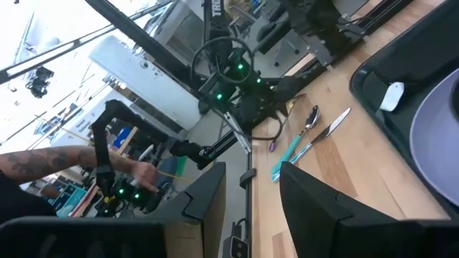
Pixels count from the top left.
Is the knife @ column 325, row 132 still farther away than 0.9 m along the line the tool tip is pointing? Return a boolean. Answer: False
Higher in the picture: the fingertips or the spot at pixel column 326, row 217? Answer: The fingertips
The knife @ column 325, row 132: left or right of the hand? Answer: Right
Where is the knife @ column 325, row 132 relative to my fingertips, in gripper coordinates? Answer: Right by 0.193 m; down by 0.125 m; forward by 0.370 m
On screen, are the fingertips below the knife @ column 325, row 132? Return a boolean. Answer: True
